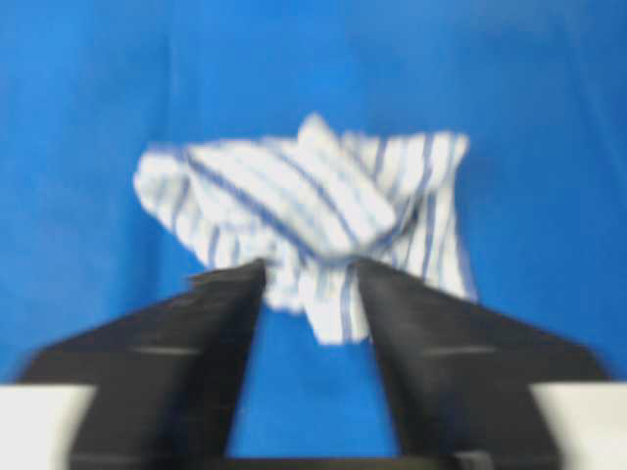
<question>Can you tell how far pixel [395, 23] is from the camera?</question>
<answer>That's 44.3 centimeters.</answer>
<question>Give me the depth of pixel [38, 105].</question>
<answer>40.8 centimeters.</answer>
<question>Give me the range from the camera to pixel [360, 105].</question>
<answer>40.7 centimeters from the camera.</answer>
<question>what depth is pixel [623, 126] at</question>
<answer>About 39.1 centimeters from the camera.</answer>
